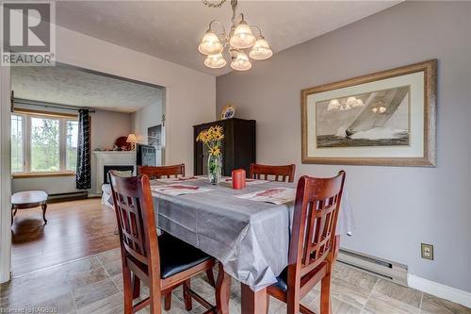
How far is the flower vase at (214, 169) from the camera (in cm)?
173.7
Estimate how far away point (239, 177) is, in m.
1.549
